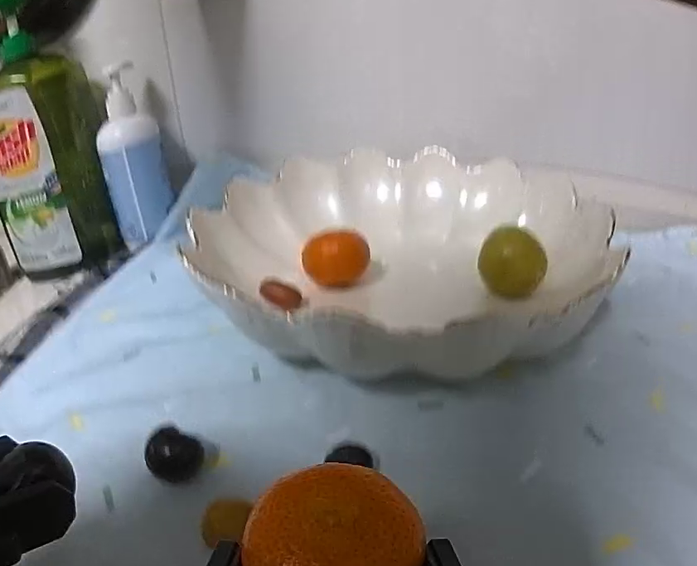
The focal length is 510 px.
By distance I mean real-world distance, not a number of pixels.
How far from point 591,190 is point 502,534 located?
14.26 inches

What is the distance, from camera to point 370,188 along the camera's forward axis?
44.8 cm

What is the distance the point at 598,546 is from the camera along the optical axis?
0.588ft

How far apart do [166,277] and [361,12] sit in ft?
0.942

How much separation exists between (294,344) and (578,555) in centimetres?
16.9

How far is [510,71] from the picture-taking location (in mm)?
415

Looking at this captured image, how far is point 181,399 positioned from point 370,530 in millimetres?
208

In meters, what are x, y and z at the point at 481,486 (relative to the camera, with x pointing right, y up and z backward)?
(0.062, -0.090, -0.214)

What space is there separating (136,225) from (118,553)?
34.0 cm

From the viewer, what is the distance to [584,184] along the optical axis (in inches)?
17.58

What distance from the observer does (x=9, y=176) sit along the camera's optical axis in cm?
39.6

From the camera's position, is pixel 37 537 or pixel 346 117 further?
pixel 346 117

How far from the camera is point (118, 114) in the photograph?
16.65 inches

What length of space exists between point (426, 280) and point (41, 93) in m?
0.363

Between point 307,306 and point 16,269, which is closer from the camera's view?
point 307,306

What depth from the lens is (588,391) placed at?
10.48 inches

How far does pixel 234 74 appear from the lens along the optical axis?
0.452m

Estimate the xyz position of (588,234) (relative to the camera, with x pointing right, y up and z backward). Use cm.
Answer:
(16.4, 4.1, -32.8)

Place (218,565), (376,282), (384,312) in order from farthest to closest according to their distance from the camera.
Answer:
(376,282)
(384,312)
(218,565)

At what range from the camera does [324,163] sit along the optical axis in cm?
44.6

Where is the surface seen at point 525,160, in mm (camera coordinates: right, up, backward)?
(162, 122, -454)

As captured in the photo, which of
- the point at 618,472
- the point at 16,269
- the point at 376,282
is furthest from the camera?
the point at 16,269

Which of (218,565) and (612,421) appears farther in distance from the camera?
(612,421)
